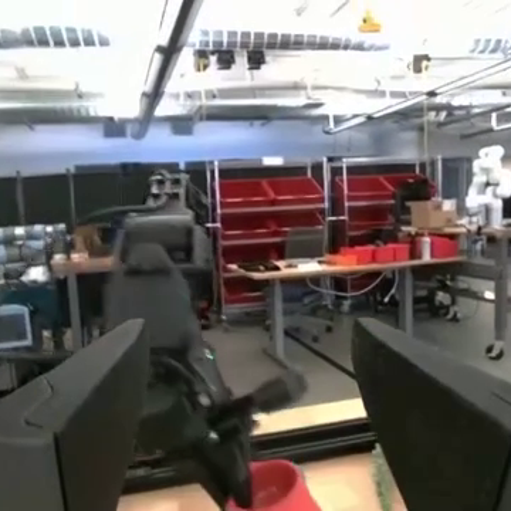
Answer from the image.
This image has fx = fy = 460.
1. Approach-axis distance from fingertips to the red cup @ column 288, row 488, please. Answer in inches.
7.4
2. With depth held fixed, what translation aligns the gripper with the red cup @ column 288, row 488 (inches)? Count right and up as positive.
(2.3, -9.9)
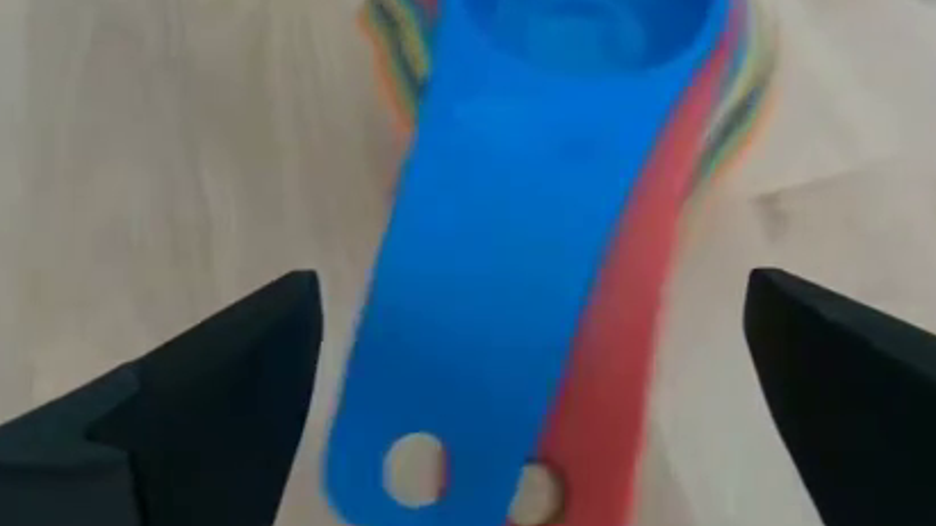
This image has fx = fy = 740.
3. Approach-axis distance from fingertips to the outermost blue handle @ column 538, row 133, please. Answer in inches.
0.9
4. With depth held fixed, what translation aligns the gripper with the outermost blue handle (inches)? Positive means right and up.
(0.1, 0.7)
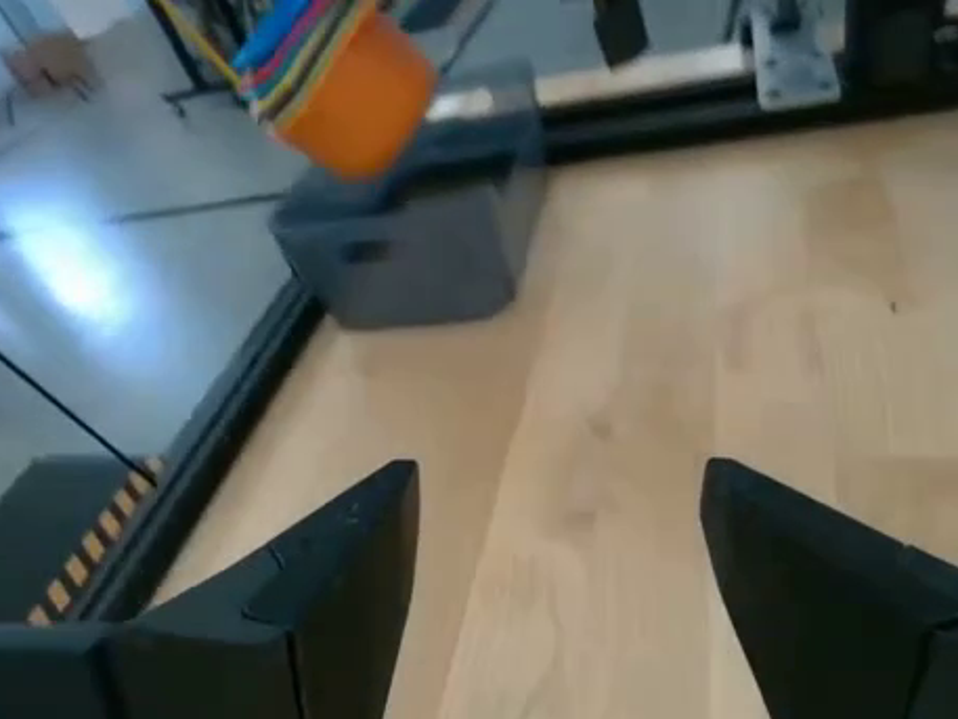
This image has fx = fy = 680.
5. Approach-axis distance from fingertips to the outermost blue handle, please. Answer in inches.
10.0
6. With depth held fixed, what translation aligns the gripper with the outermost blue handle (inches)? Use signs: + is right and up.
(-4.8, 3.8)
